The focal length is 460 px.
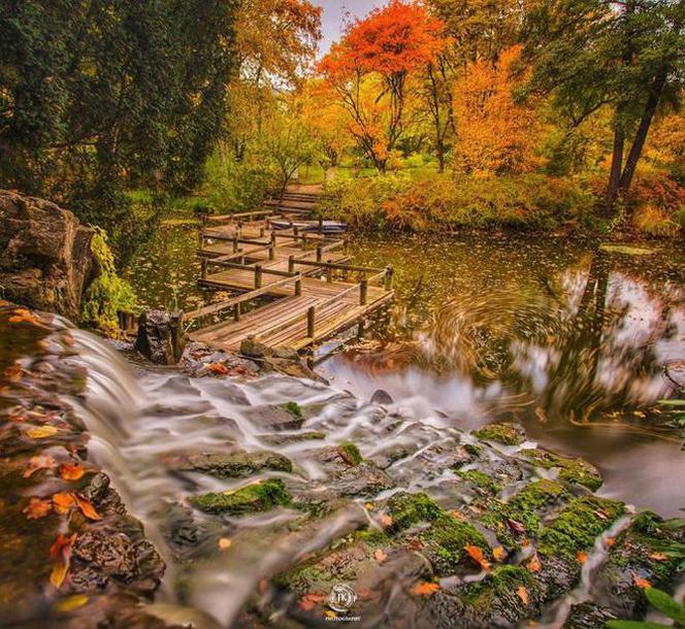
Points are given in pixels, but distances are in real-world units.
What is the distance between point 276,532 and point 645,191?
29140 mm

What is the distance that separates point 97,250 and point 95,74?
3.21 meters

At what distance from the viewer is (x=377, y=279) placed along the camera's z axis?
15555 millimetres

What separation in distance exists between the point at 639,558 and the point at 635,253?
67.8ft

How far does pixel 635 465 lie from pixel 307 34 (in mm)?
30279

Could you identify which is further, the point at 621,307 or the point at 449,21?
the point at 449,21

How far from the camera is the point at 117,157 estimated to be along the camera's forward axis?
8945 millimetres

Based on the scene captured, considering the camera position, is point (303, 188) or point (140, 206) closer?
point (140, 206)

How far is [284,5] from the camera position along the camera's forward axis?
2764 cm

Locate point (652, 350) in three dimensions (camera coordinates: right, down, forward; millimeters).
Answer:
(7558, 868, 11242)

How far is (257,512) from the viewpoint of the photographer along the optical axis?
162 inches

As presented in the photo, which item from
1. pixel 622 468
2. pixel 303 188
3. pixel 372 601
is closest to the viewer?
pixel 372 601

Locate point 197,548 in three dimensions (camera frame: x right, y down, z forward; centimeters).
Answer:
(-112, 181, 358)

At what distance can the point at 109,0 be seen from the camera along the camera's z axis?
7824 millimetres

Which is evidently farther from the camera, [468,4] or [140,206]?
[468,4]

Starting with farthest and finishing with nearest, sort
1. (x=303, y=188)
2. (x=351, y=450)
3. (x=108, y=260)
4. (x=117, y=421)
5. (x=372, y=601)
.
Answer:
(x=303, y=188) > (x=108, y=260) > (x=351, y=450) > (x=117, y=421) > (x=372, y=601)

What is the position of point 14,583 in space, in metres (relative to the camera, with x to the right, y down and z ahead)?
(-1.76, 1.44, 2.48)

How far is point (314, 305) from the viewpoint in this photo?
10891 millimetres

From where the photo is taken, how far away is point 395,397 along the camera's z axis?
354 inches

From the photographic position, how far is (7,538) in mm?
2711

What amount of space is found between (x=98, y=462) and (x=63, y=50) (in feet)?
21.7

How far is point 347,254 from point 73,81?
12.5 metres

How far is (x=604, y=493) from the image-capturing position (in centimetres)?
623
